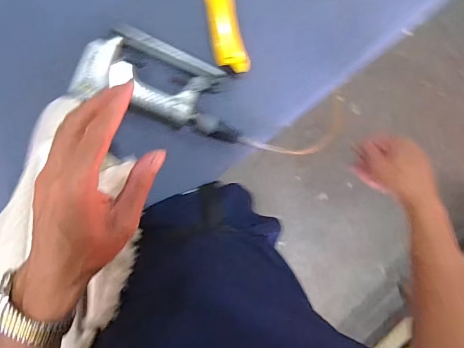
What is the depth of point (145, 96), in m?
0.51
